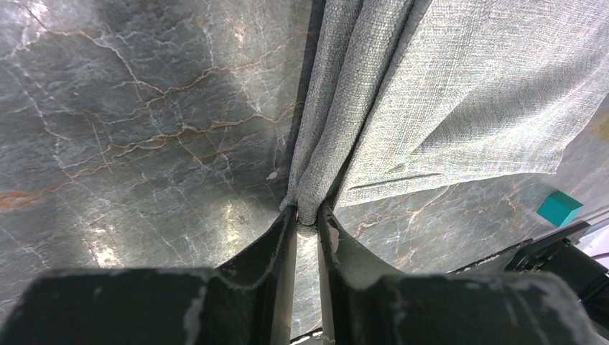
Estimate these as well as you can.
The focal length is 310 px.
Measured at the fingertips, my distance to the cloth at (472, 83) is 10 centimetres.
